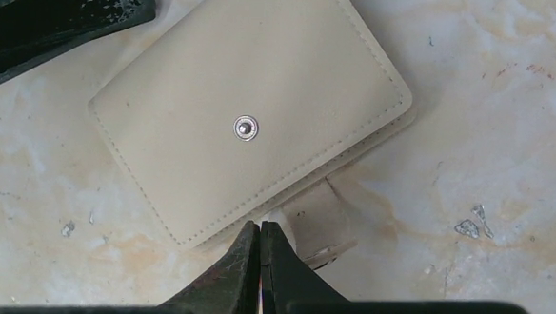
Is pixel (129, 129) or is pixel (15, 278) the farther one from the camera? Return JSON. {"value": "pixel (15, 278)"}
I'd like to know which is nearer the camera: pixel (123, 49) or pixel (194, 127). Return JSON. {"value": "pixel (194, 127)"}
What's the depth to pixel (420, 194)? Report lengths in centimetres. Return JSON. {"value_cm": 14.6}
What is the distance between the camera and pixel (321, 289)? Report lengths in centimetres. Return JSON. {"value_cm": 8.5}
